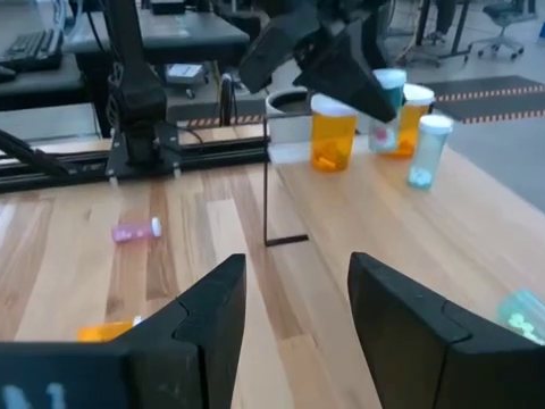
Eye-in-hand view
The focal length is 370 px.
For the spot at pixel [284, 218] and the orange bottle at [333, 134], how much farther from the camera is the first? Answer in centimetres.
19.7
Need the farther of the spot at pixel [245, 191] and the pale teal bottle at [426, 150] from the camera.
spot at pixel [245, 191]
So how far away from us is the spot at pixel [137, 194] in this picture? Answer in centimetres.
59.1
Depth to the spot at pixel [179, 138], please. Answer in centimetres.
75.9
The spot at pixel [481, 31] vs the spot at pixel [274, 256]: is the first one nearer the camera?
no
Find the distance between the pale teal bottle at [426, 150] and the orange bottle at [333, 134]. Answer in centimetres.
8.3
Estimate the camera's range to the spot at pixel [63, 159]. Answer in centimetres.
64.3
